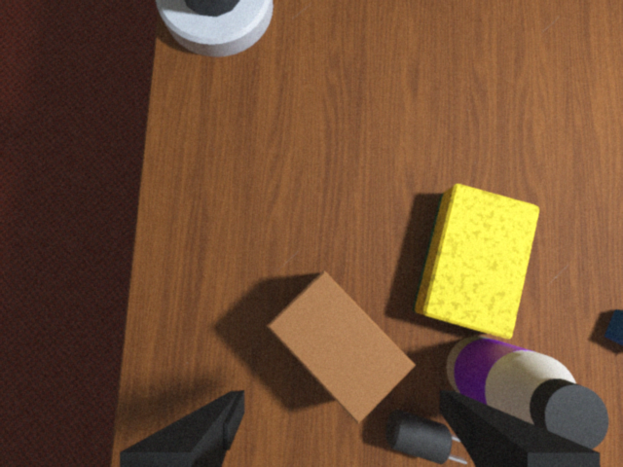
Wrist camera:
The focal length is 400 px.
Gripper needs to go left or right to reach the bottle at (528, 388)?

right

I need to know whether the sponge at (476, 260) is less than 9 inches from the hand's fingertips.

yes

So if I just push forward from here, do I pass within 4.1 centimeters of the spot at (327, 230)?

no

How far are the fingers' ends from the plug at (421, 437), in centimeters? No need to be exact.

13 centimeters

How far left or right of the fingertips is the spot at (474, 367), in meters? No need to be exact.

right 0.09 meters

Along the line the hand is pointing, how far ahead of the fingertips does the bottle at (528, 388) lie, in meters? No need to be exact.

0.05 meters

